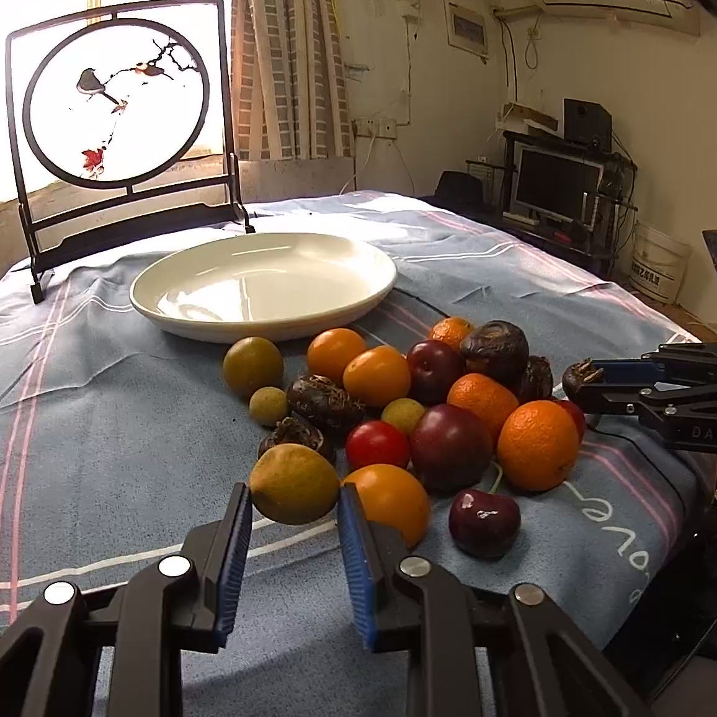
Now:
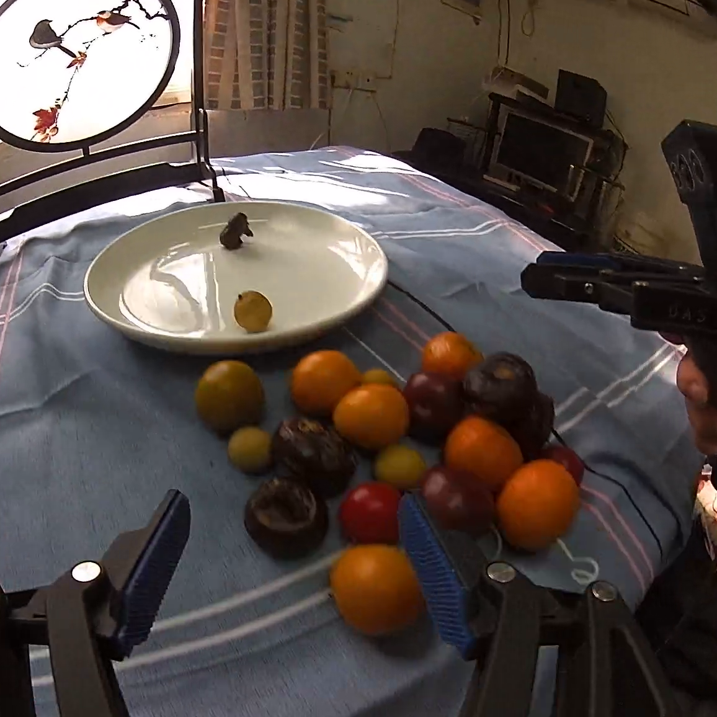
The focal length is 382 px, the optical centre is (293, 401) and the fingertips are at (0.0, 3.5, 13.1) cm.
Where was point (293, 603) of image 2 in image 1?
[300, 530]
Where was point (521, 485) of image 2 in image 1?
[519, 420]
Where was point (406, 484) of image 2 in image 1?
[409, 428]
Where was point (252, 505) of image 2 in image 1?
[265, 444]
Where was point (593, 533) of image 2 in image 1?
[603, 479]
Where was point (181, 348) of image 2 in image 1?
[213, 336]
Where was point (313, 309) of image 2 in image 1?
[329, 302]
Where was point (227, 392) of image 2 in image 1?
[251, 359]
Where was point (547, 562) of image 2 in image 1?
[555, 499]
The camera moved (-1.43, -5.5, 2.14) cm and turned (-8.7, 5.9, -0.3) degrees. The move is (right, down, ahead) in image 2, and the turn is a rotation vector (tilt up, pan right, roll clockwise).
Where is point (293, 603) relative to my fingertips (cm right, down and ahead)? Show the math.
Match in image 1: (300, 530)
Lens distortion: too large to triangulate
Estimated depth ≈ 14.9 cm
Right of the camera ≈ 0.0 cm
Down from the camera ≈ 8.8 cm
From the fingertips = (right, down, depth) - fingertips = (0.0, 8.8, 14.9) - (0.0, 3.5, 13.1) = (0.0, 5.3, 1.8) cm
Between the fingers? no
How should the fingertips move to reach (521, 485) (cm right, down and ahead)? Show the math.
Match in image 1: (519, 420)
Lens distortion: too large to triangulate
Estimated depth ≈ 14.8 cm
Right of the camera ≈ 10.3 cm
Down from the camera ≈ 3.8 cm
From the fingertips = (right, down, depth) - fingertips = (10.3, 3.8, 14.8) - (0.0, 3.5, 13.1) = (10.3, 0.3, 1.7) cm
Between the fingers? no
